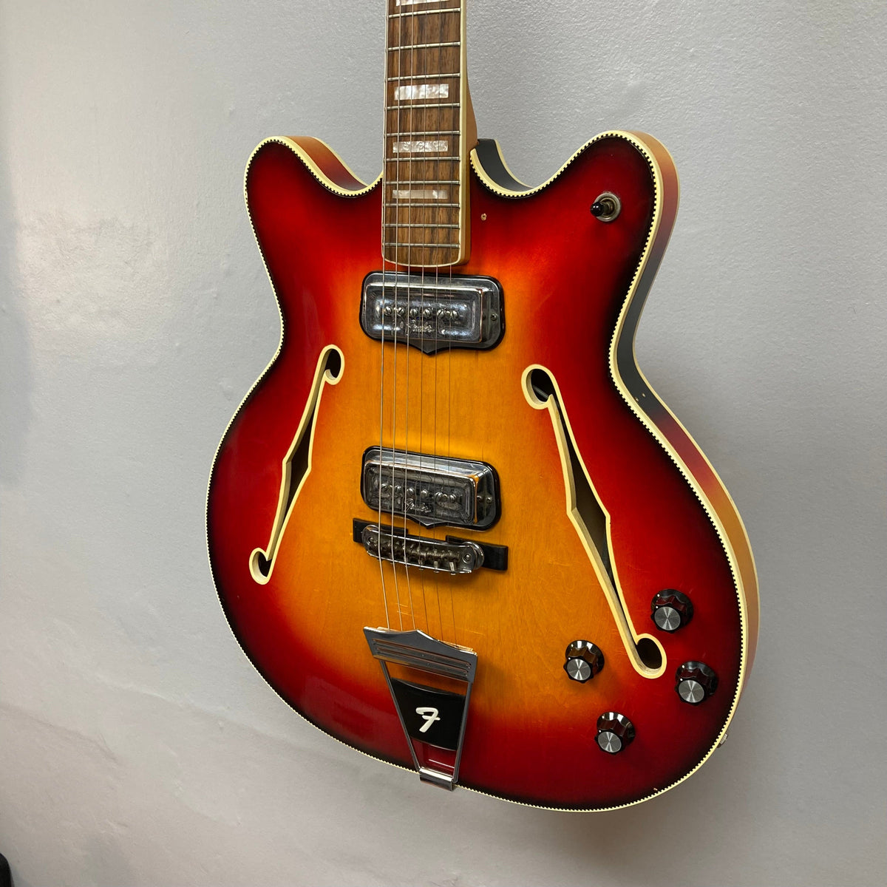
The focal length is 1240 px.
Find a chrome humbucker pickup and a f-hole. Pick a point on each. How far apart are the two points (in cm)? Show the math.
Chrome humbucker pickup: pixel (431, 310), depth ≈ 83.9 cm
F-hole: pixel (590, 520), depth ≈ 82.7 cm
Difference across the image ≈ 17.7 cm
Depth difference = 83.9 − 82.7 = 1.2 cm
Straight-line distance = √(difference across the image² + depth difference²) = √(17.7² + 1.2²) = 17.7 cm
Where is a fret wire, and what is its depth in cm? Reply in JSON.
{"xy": [416, 225], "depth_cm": 83.7}
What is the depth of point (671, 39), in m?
0.901
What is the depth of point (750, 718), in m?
0.966
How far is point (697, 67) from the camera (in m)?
0.897
